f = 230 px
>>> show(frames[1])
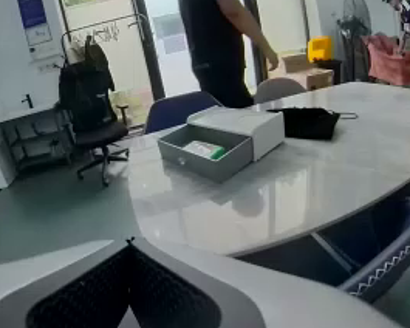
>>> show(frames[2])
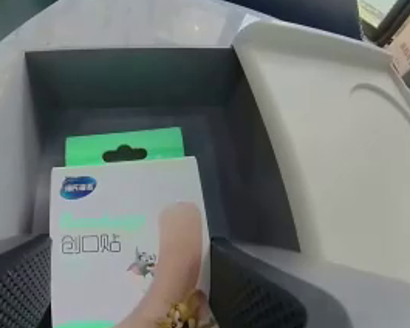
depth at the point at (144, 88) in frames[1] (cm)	277
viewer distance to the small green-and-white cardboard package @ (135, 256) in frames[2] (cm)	9
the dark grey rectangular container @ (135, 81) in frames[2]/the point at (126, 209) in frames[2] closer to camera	point at (126, 209) in frames[2]
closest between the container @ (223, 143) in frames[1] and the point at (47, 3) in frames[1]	container @ (223, 143) in frames[1]
